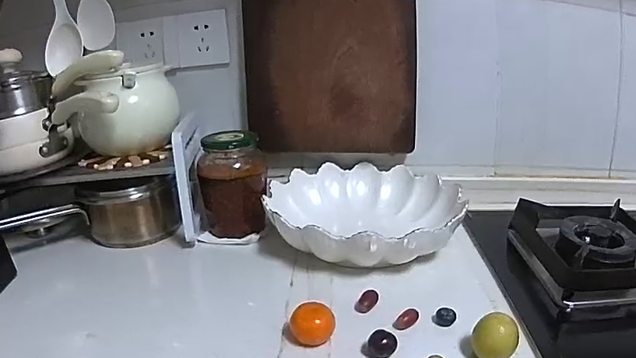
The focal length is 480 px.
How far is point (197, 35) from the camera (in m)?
0.73
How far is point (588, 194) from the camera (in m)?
0.73
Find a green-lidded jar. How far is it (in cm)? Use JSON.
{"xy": [230, 166], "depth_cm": 66.1}
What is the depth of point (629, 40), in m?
0.62
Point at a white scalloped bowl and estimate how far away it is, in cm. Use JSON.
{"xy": [364, 215], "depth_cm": 73.6}
